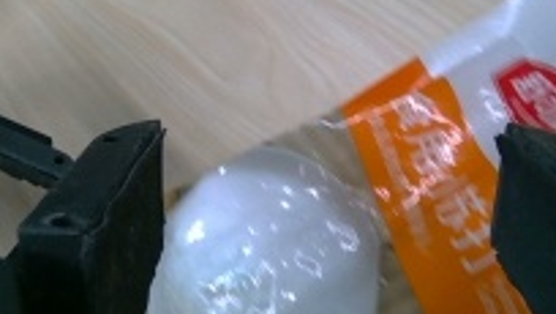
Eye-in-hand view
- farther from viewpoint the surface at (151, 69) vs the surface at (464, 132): The surface at (151, 69).
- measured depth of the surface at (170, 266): 8 inches.
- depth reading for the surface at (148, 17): 12 inches.
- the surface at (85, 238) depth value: 3 inches.
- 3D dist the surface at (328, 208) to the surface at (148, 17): 6 inches.
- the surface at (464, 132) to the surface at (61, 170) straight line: 5 inches.
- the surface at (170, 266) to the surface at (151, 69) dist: 5 inches.
